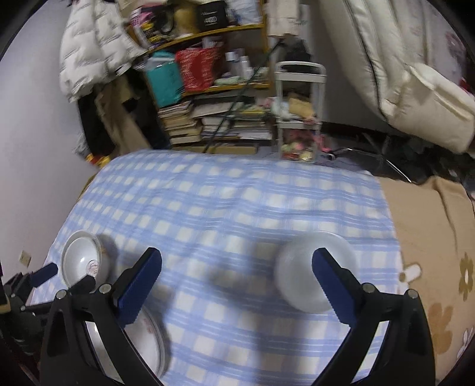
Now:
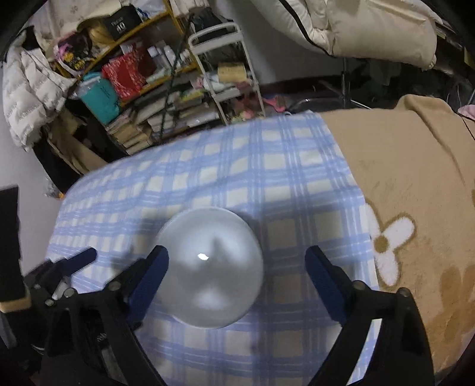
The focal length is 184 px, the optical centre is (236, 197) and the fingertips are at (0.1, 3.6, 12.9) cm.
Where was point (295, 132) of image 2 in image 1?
[363, 190]
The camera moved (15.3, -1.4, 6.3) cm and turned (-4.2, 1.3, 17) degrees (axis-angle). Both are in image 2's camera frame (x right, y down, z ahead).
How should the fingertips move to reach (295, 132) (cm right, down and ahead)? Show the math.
In image 1: (363, 190)
Lens distortion: too large to triangulate
Depth by eye ≈ 26.3 cm
Right of the camera ≈ 9.1 cm
Down from the camera ≈ -10.0 cm
Offset = (right, down, depth) - fingertips = (9.1, -10.0, 26.3) - (0.1, 3.6, 12.9) = (9.0, -13.6, 13.4) cm
Is that point where the fingertips would close? no
